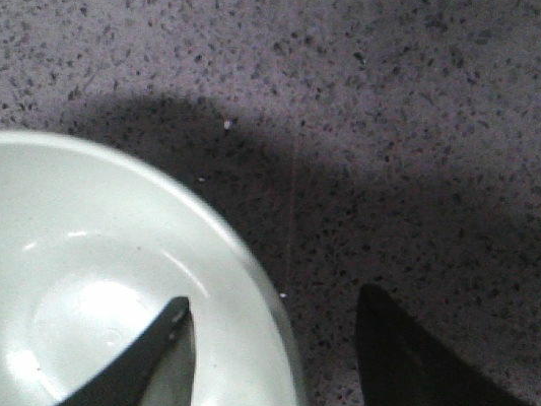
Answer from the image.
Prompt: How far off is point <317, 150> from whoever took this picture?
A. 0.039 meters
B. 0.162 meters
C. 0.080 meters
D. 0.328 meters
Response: B

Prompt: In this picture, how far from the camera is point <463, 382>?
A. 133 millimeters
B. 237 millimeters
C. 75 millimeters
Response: C

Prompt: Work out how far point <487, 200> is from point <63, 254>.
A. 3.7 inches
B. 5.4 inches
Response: B

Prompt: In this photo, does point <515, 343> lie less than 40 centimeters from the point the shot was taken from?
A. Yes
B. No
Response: A

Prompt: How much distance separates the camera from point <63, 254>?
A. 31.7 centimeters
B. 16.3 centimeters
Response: B

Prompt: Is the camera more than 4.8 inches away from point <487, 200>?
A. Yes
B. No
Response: A

